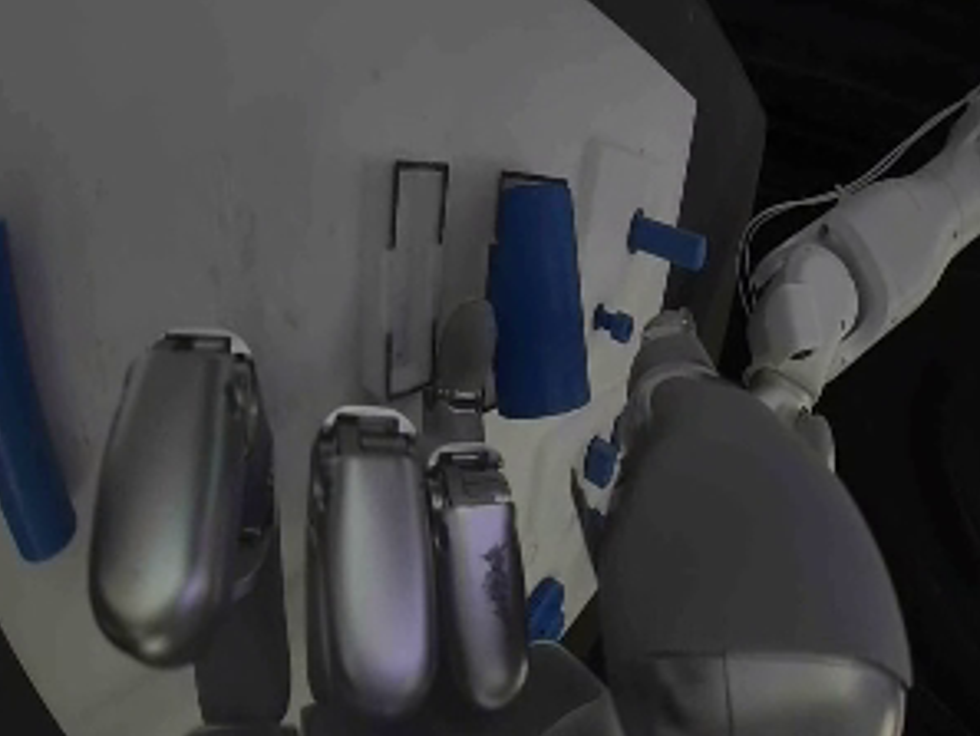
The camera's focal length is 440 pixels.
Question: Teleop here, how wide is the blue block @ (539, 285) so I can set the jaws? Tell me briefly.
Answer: About 0.030 metres.

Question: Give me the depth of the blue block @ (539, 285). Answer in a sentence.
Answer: It's 0.141 metres away.

